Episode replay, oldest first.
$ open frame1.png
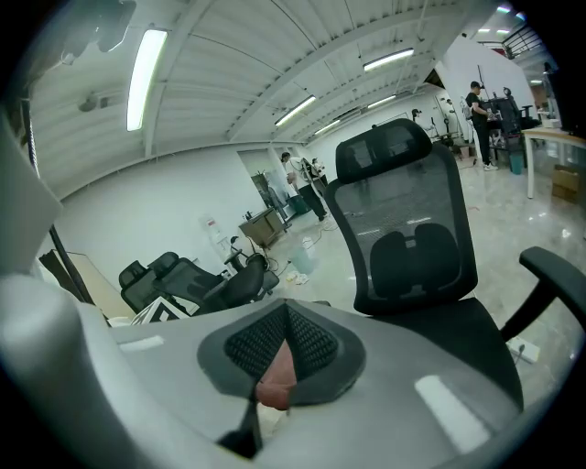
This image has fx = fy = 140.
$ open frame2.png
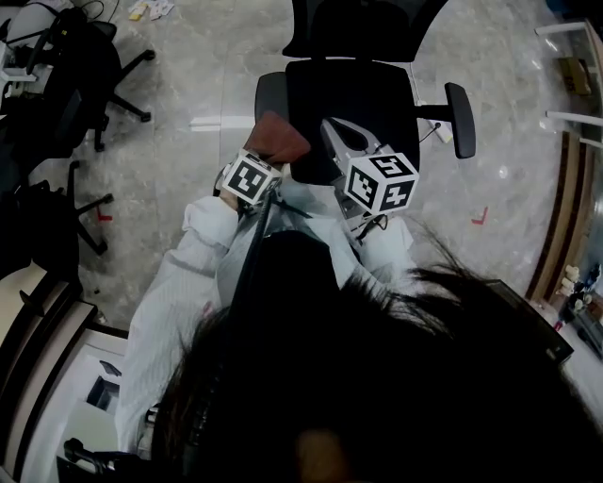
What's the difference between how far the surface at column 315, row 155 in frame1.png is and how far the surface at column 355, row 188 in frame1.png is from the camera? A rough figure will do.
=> 5.0 meters.
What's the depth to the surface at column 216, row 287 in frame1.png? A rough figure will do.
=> 0.9 meters.
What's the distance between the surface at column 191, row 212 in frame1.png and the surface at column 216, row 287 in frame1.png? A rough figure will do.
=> 2.2 meters.
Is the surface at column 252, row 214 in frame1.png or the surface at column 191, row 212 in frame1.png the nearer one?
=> The surface at column 191, row 212 in frame1.png.
